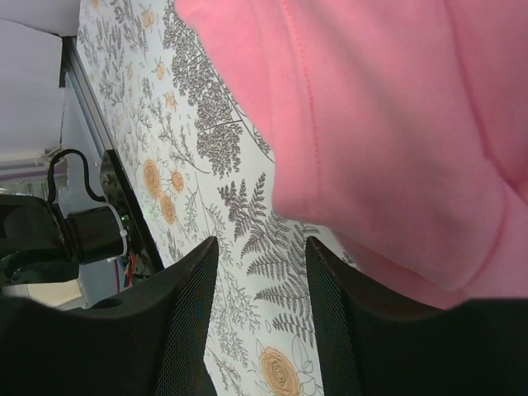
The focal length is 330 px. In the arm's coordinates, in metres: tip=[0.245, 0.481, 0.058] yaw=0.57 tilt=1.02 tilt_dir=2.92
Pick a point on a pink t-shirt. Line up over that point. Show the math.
Pink t-shirt: pixel (396, 124)
Spot straight below the gripper: (314, 227)
Gap right in the image ≈ 0.051 m
Gap up in the image ≈ 0.053 m
Image right, in the arm's axes = (cos(yaw), sin(yaw)) = (cos(0.57), sin(0.57)) = (0.842, 0.540)
Image up, in the arm's axes = (-sin(yaw), cos(yaw)) = (-0.540, 0.842)
Move = gap right * image right + gap up * image up = 0.051 * (0.842, 0.540) + 0.053 * (-0.540, 0.842) = (0.014, 0.072) m
New position = tip + move = (0.245, 0.481) + (0.014, 0.072) = (0.259, 0.553) m
Distance to move = sqrt(0.014^2 + 0.072^2) = 0.073 m
Already lined up (within 0.02 m)? 0.073 >= 0.02, so no
